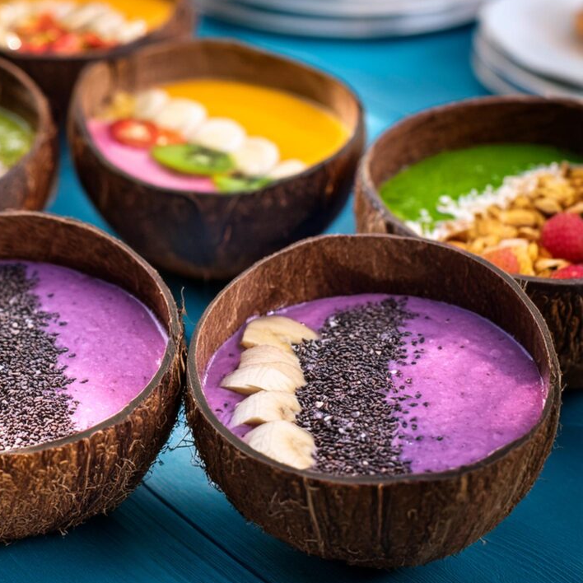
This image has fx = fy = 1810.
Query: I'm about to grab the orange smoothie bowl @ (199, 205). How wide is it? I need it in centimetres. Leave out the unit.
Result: 13.1
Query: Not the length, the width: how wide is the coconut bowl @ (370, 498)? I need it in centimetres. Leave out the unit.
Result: 13.3
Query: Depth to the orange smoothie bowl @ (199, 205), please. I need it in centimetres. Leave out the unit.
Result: 79.4
